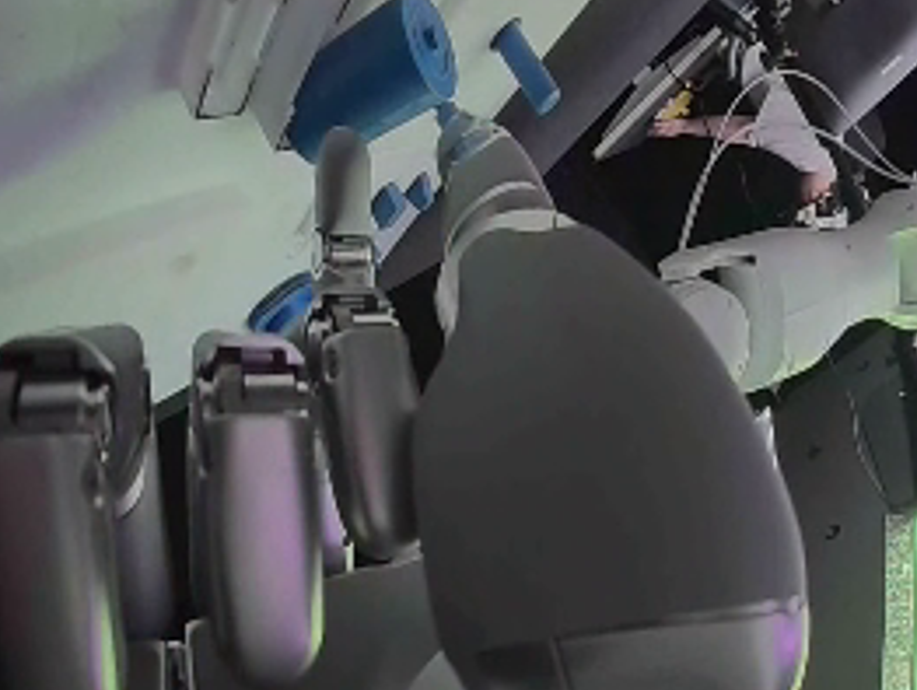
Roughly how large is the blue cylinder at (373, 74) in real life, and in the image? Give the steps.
Physical size ≈ 5.9 cm
Opposite edges: (290, 122), (444, 34)
Apparent size = √((444 − 290)² + (122 − 34)²) = 177 px
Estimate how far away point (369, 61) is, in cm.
13.9
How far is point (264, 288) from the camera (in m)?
0.316
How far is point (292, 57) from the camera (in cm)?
14.0
